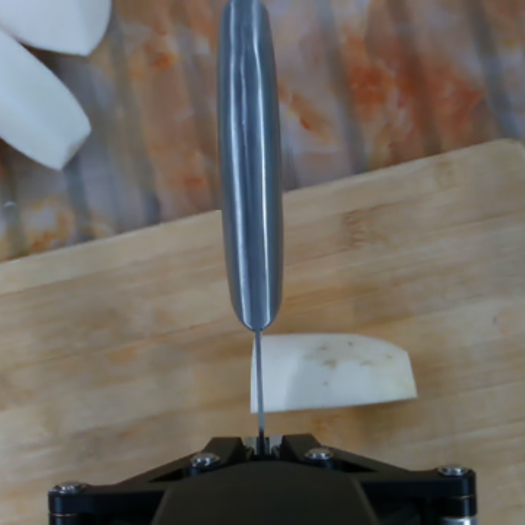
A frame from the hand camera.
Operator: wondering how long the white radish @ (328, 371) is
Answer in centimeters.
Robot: 7.3
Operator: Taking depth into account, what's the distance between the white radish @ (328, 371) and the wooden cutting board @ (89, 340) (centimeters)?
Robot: 13.4
